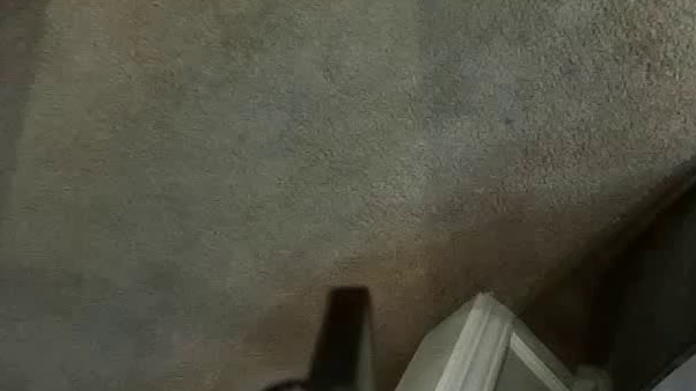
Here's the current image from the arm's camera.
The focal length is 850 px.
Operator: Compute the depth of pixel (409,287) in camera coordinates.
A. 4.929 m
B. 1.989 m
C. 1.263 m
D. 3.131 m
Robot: C.
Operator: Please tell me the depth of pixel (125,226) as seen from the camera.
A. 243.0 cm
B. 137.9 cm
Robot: B.
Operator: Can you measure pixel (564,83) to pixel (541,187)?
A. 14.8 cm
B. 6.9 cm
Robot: A.
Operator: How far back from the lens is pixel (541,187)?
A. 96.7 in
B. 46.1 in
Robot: B.
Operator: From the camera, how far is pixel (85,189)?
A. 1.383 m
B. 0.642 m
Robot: A.
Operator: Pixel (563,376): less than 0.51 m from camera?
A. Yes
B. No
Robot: B.
